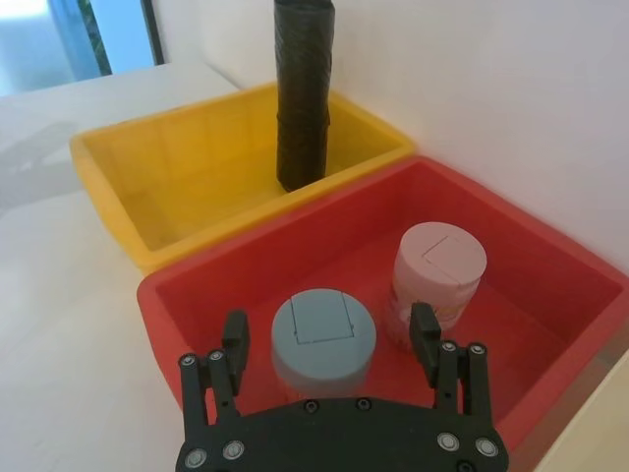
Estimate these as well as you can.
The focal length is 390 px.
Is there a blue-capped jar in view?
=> Yes
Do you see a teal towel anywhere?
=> No
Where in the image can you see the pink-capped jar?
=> x=439, y=262
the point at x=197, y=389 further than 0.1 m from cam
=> Yes
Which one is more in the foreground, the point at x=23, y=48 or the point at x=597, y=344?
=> It looks like the point at x=597, y=344 is nearer.
